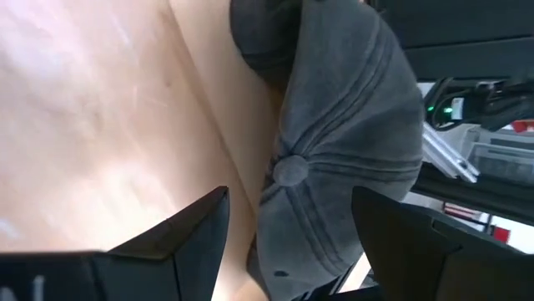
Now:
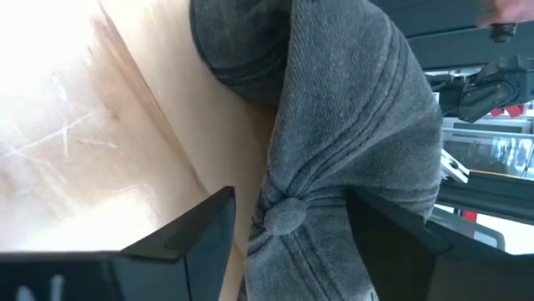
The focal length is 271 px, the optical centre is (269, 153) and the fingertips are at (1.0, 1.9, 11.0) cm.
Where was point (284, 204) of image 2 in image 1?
[290, 159]
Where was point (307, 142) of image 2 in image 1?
[310, 108]
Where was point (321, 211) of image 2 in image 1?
[322, 174]
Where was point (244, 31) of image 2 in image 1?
[269, 24]
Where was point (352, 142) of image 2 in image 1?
[346, 112]
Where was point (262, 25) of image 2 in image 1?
[284, 20]
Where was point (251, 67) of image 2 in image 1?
[272, 54]
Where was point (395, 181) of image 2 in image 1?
[384, 154]
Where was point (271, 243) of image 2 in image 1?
[278, 195]
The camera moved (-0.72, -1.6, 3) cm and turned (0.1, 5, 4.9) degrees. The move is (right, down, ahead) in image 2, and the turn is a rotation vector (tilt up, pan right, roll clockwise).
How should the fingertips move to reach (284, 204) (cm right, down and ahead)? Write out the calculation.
In image 1: (290, 159)
Lens distortion: small
With the camera's turn undone = (290, 159) rotated by (-0.1, -5, -4.9) degrees = (267, 159)
Shift in y = 159 − 204 = -45 px
Pixels from centre = 159 − 153 = 6 px
Depth = (focal length × move down − pixels from centre × move ahead) / shift = (271 × (-1.6) − 6 × 3) / (-45) = (-433.6 − 18) / (-45) = -451.6 / (-45) = 10.0 cm
Right of the camera = (x − centre x) × depth / focal length = (284 − 269) × 10.0 / 271 = 0.6 cm
Down from the camera = (y − centre y) × depth / focal length = (204 − 153) × 10.0 / 271 = 1.9 cm
Offset = (right, down, depth) − fingertips = (0.6, 1.9, 10.0) − (1.0, 1.9, 11.0) = (-0.4, 0.0, -1.0) cm
Is that point where the fingertips would close? yes
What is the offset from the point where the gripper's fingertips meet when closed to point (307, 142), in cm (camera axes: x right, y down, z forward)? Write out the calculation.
In image 1: (310, 108)
Lens distortion: small
With the camera's turn undone = (310, 108) rotated by (-0.1, -5, -4.9) degrees = (282, 107)
Shift in y = 107 − 142 = -35 px
Pixels from centre = 107 − 153 = -46 px
Depth = (focal length × move down − pixels from centre × move ahead) / shift = (271 × (-1.6) − (-46) × 3) / (-35) = (-433.6 − (-138)) / (-35) = -295.6 / (-35) = 8.4 cm
Right of the camera = (x − centre x) × depth / focal length = (307 − 269) × 8.4 / 271 = 1.2 cm
Down from the camera = (y − centre y) × depth / focal length = (142 − 153) × 8.4 / 271 = -0.3 cm
Offset = (right, down, depth) − fingertips = (1.2, -0.3, 8.4) − (1.0, 1.9, 11.0) = (0.2, -2.2, -2.6) cm
Is that point where the fingertips would close? no
